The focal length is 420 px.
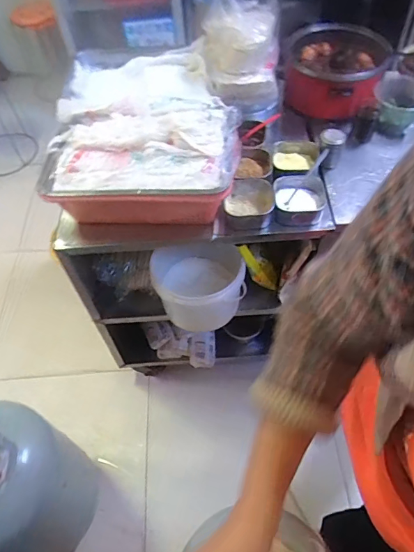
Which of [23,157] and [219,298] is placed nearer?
[219,298]

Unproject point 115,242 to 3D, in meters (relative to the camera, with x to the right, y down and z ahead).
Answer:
(-0.195, -0.072, 0.897)

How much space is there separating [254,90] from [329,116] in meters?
0.22

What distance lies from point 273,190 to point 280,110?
25.7 centimetres

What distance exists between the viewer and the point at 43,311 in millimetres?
1485

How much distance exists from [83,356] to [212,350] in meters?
0.47

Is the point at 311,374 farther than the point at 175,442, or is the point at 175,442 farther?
the point at 175,442

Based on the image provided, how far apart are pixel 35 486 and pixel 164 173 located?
772mm

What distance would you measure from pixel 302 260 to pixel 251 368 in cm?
61.5

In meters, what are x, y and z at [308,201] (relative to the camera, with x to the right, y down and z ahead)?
(0.212, -0.155, 0.877)

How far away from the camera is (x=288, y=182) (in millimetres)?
897

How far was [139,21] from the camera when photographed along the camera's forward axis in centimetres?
201.1

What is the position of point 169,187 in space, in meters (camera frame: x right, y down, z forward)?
(-0.070, -0.166, 0.791)

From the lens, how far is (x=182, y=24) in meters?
2.08

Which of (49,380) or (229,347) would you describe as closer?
(229,347)

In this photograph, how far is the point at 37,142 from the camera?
2276 millimetres

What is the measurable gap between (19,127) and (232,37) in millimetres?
1690

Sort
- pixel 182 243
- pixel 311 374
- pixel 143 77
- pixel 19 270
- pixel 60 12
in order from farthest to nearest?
pixel 60 12 → pixel 19 270 → pixel 143 77 → pixel 182 243 → pixel 311 374

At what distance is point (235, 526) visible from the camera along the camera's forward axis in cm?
36.3

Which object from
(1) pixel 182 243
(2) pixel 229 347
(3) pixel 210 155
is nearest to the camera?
(3) pixel 210 155

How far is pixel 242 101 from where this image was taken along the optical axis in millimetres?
995

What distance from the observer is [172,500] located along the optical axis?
126.6cm

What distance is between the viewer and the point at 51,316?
1.49 meters
